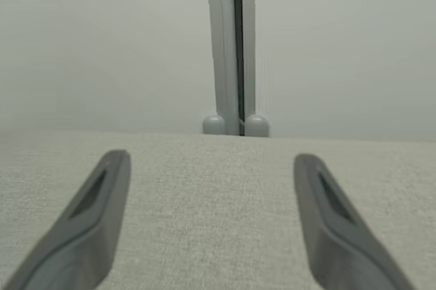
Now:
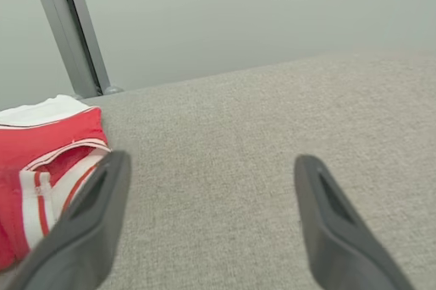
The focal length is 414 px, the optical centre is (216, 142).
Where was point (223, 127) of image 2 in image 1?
out of view
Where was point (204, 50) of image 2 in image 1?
[368, 96]
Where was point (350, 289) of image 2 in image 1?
on the gripper
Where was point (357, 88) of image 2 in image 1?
out of view
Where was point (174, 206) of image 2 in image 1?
out of view
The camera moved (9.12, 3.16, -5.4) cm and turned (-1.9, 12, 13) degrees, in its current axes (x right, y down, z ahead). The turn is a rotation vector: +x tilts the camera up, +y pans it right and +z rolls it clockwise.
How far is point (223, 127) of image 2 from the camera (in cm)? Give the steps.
In image 1: out of view, so can't triangulate
Depth by eye ≈ 32.7 cm
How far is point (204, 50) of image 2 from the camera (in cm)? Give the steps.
In image 1: (368, 96)
Lens distortion: small
Corrected for the turn = (368, 96) rotated by (1.9, -12, -13) degrees = (262, 63)
Parallax in x = 262 − 204 = 58 px
Pixels from centre = 262 − 216 = 46 px
Depth = (focal length × move right − pixels from centre × move ahead) ÷ parallax = (414 × 9.12 − 46 × (-5.4)) ÷ 58 = (3775.68 − (-248.4)) ÷ 58 = 4024.08 ÷ 58 = 69.4 cm
